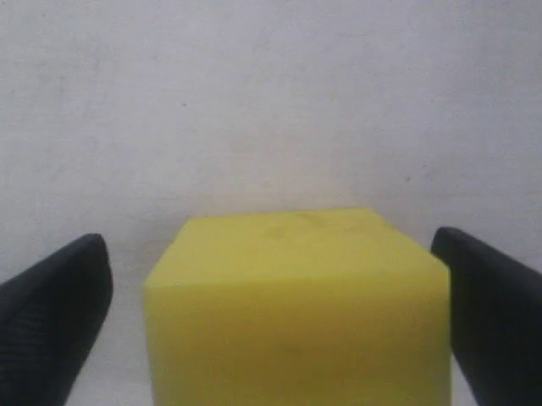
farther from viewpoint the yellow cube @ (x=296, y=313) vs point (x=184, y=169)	point (x=184, y=169)
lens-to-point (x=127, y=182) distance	5.1 inches
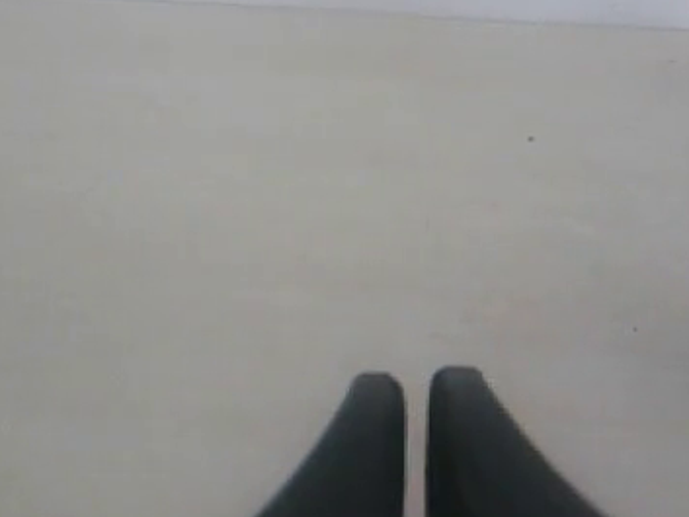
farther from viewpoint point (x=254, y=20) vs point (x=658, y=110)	point (x=254, y=20)
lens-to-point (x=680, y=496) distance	12.7 inches
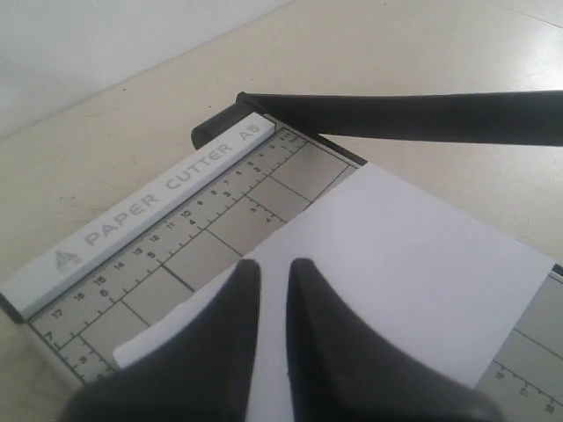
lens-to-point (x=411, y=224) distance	8.9 inches
